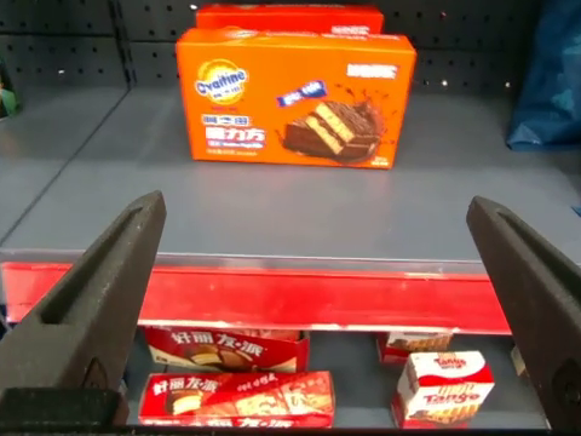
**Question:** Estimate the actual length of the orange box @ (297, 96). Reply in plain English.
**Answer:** In real life, the orange box @ (297, 96) is about 7.4 in long.

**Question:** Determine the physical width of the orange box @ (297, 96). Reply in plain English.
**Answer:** Width-wise, the orange box @ (297, 96) comes in at 4.3 in.

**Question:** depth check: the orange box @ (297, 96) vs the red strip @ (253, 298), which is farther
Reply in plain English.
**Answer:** Checking the orange box @ (297, 96) against the red strip @ (253, 298), the farther from the camera turns out to be the orange box.

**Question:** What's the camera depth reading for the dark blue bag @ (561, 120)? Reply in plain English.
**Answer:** From the lens, the dark blue bag @ (561, 120) is about 14.7 in away.

